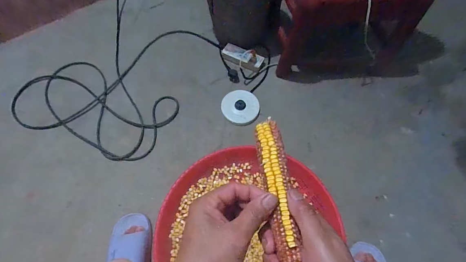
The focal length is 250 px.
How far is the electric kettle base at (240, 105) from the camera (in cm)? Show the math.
Opposite edges: (220, 107), (260, 107)
Physical span ≈ 12.8 cm
Span in pixels = 260 - 220 = 40 px
Distance = focal length · physical span / span in pixels = 250 · 12.8 / 40 = 80.0 cm
